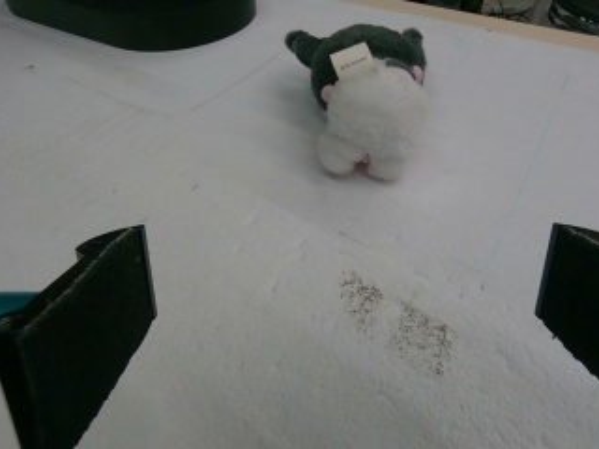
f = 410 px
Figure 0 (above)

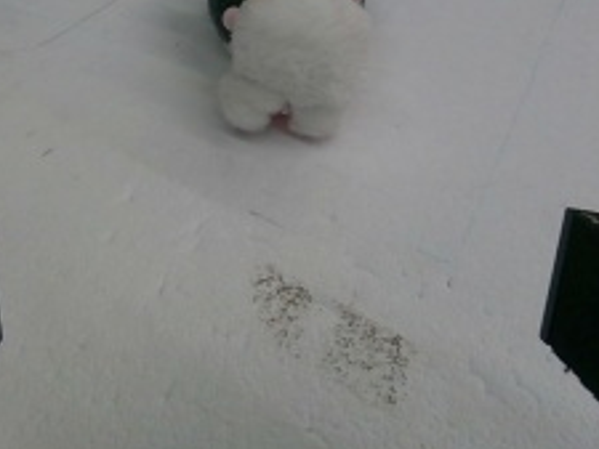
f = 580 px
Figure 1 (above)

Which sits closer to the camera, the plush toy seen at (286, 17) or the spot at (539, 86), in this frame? The plush toy seen at (286, 17).
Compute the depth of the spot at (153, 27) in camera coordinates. Approx. 273mm.
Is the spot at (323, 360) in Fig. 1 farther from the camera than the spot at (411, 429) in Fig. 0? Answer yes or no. Yes.
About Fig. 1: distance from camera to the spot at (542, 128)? Approx. 240mm.
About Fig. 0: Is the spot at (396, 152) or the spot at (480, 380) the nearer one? The spot at (480, 380).
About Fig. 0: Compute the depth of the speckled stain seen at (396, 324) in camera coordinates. Approx. 162mm.
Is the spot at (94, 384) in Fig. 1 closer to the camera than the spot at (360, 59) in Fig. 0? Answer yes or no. Yes.
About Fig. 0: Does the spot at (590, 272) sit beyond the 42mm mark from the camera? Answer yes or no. Yes.
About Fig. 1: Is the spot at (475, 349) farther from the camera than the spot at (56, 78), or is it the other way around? The spot at (56, 78).
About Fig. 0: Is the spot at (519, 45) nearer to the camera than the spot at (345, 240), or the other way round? The spot at (345, 240).
